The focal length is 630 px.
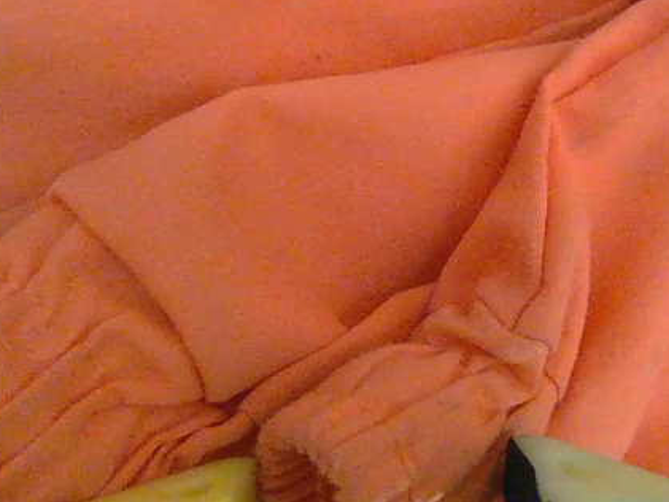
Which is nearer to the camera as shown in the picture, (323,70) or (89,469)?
(89,469)

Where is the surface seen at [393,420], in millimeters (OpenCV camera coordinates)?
(8, 23, 85)

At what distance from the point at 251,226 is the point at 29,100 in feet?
0.123

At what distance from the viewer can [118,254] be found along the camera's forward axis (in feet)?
0.290

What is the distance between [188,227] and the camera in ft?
0.298

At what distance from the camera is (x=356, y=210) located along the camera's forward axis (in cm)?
10.0

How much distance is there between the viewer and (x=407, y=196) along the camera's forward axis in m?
0.100

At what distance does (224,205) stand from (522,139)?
0.157 ft

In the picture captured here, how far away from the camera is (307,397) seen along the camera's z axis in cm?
8.7

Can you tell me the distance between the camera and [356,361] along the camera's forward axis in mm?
90

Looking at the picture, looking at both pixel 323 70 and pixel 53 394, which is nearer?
pixel 53 394

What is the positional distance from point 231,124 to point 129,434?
4.6 cm

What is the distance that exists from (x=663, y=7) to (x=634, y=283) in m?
0.049

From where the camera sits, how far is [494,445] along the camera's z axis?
0.088 meters

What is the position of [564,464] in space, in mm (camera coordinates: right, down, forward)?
(30, 28, 79)

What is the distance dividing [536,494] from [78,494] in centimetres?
5.9

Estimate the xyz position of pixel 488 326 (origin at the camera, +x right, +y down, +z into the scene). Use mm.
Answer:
(23, 11, 93)

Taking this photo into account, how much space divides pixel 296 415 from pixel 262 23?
2.33 inches

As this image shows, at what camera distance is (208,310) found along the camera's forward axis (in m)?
0.090

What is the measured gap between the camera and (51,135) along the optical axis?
0.092 m
